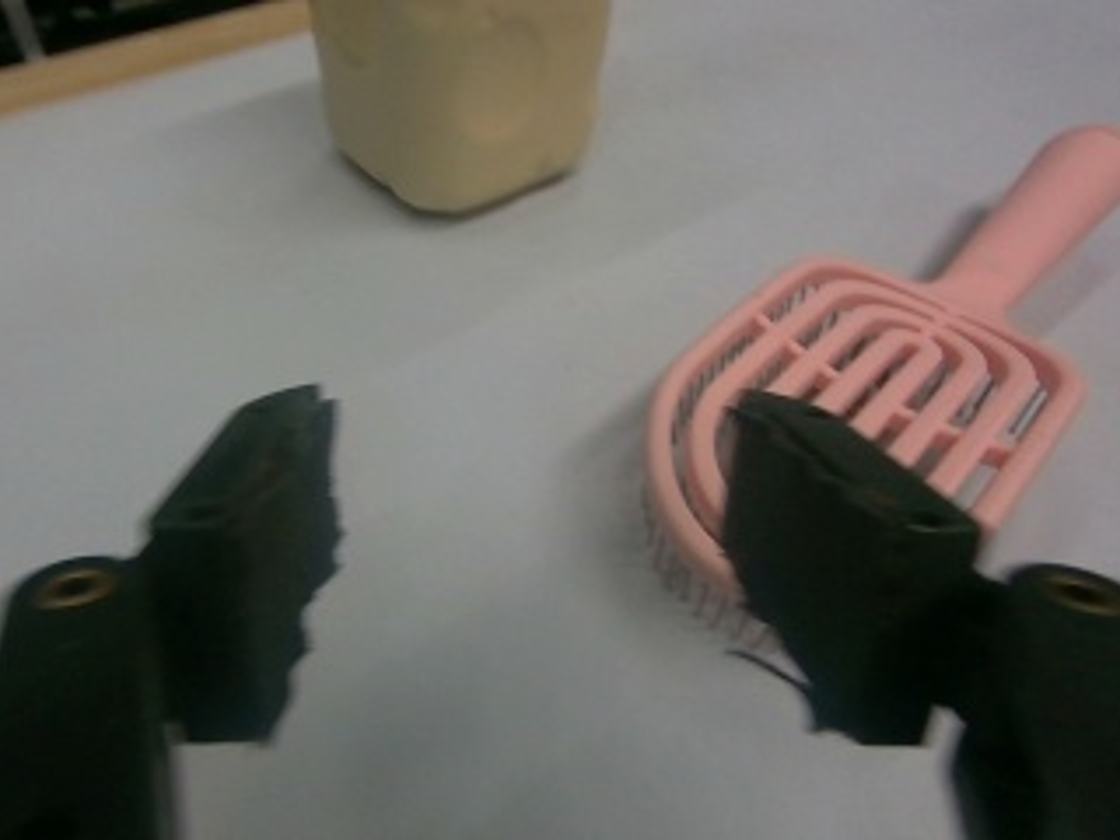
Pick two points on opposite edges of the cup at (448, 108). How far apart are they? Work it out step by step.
Physical span ~ 9.8 cm
Opposite edges: (323, 108), (596, 108)
Span in pixels = 596 - 323 = 273 px
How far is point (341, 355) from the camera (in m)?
0.224
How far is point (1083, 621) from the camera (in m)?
0.063
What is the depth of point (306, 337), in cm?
23.0
